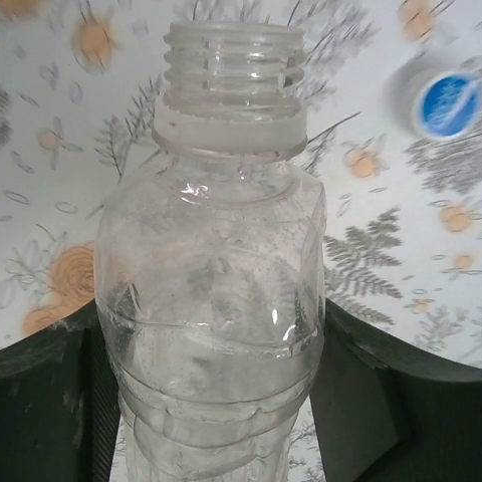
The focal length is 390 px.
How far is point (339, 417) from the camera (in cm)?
9.6
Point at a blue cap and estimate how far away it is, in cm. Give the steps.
Position in the image: (448, 100)
Edges: (419, 98), (477, 113)
Apparent span = √((477 − 419)² + (113 − 98)²) = 60 px
Actual span ≈ 2.5 cm
Depth = focal length × actual span ÷ apparent span = 390 × 2.5 ÷ 60 = 16.2 cm
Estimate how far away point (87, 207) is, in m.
0.197
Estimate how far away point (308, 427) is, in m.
0.260
